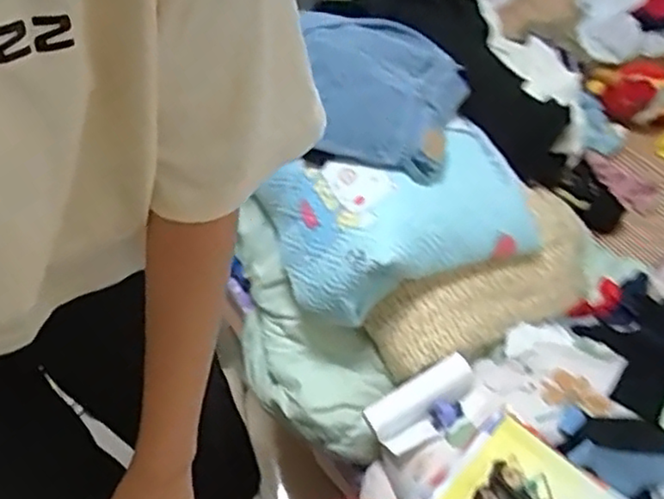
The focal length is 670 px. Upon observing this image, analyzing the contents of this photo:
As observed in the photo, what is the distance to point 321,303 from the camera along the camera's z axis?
1.01m

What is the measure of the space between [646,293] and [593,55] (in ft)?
2.22

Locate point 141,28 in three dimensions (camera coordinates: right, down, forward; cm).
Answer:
(-7.8, -9.1, 27.4)

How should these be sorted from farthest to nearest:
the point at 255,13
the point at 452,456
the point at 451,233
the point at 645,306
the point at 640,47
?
1. the point at 640,47
2. the point at 645,306
3. the point at 451,233
4. the point at 452,456
5. the point at 255,13

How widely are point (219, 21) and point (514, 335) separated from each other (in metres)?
0.91

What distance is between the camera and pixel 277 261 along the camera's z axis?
1.16m

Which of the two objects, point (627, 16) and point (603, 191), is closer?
point (603, 191)

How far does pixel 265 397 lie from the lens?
3.823 ft

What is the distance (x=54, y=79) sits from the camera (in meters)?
0.28

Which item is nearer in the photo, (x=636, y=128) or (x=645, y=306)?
(x=645, y=306)

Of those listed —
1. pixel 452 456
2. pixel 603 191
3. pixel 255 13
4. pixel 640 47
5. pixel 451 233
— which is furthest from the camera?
pixel 640 47

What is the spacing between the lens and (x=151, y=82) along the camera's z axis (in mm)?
304

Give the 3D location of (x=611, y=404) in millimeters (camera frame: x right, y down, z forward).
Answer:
(421, 234, 1003)

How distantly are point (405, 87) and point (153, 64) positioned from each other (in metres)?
0.80

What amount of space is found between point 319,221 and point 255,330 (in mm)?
301

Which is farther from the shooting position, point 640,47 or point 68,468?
point 640,47

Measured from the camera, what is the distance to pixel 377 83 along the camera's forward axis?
1.08 m

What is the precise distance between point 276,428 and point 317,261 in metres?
0.80

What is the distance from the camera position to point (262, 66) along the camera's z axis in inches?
14.07

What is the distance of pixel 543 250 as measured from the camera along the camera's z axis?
1.17 meters

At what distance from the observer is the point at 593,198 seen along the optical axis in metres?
1.38

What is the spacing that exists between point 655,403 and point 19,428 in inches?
40.32

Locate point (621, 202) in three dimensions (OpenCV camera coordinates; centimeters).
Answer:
(62.1, -10.1, 143.1)
